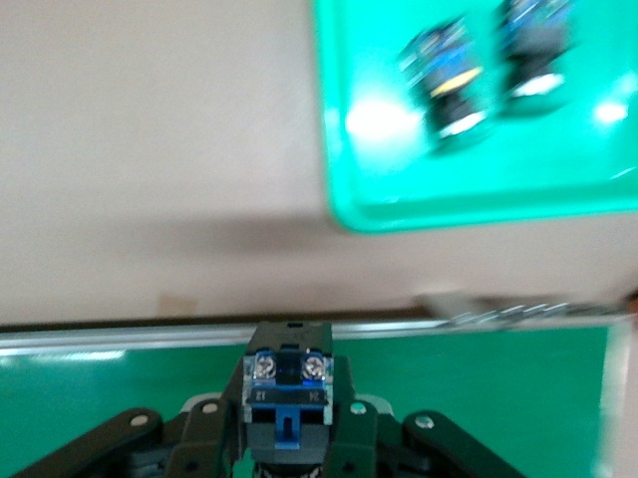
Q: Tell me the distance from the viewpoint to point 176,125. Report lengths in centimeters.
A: Somewhere near 27.5 cm.
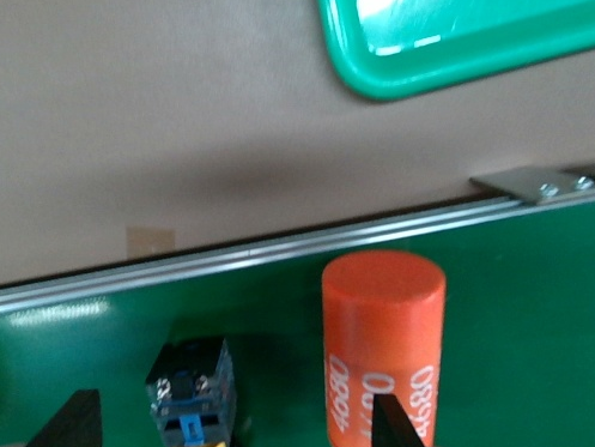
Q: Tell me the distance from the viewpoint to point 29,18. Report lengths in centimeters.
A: Somewhere near 23.9 cm.
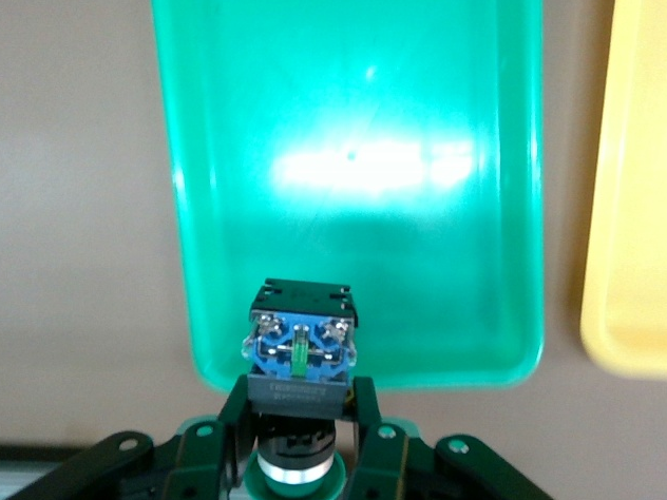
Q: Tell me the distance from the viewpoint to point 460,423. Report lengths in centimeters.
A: Somewhere near 31.8 cm.
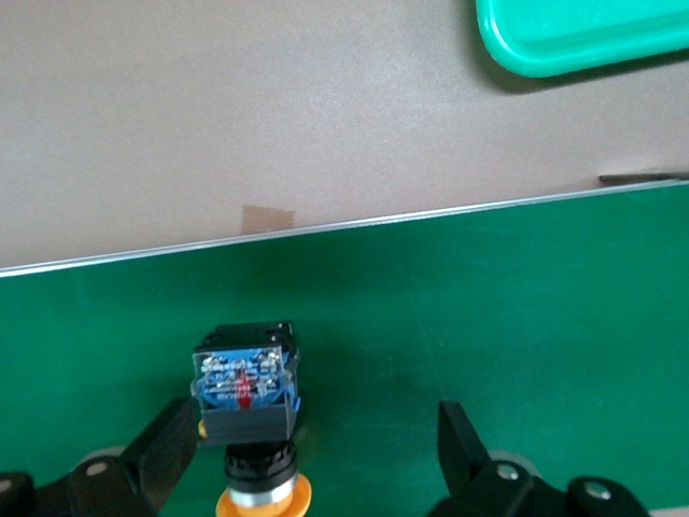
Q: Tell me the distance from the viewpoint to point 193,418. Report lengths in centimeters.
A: Somewhere near 15.0 cm.
